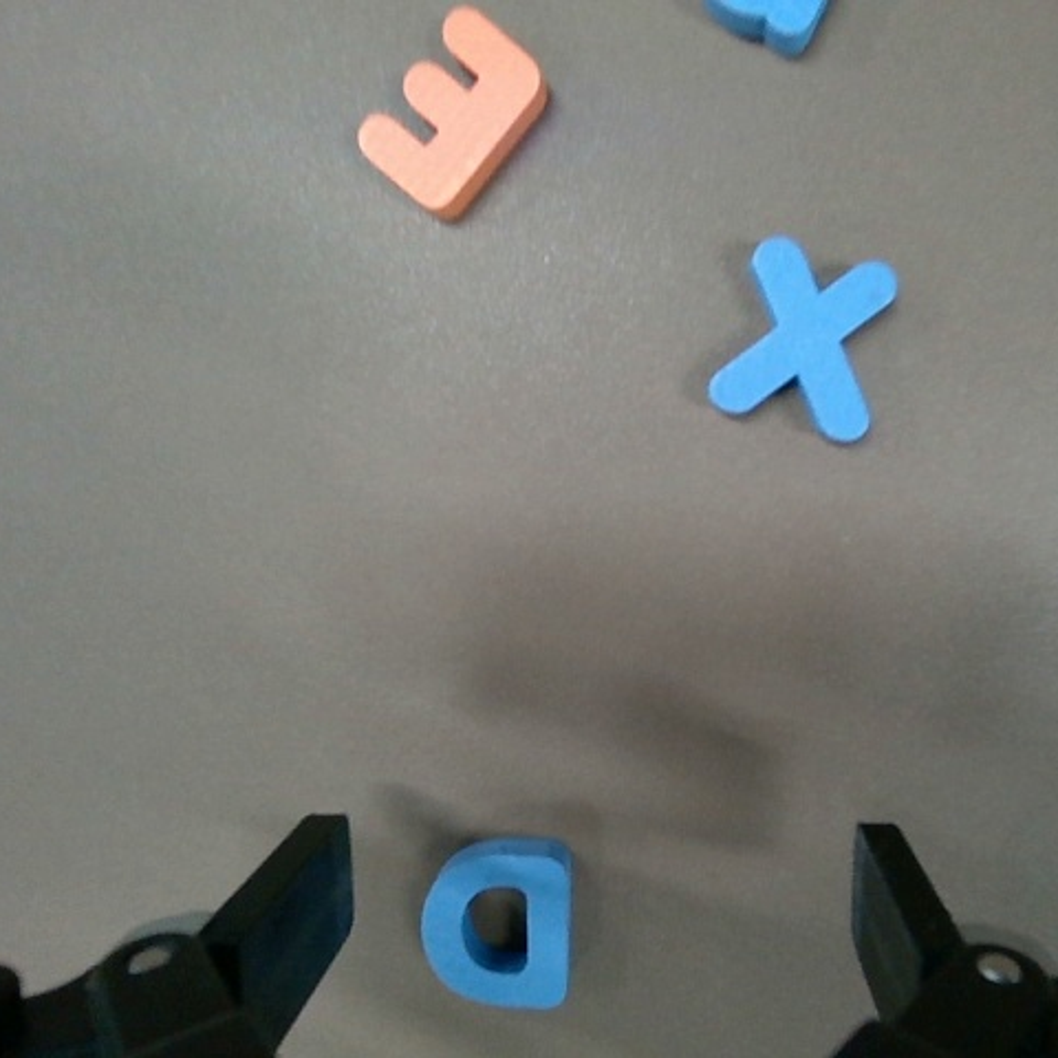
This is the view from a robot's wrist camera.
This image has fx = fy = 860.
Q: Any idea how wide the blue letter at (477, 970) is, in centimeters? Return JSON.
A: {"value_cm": 2.9}
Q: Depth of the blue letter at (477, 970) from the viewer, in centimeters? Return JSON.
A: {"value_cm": 16.5}
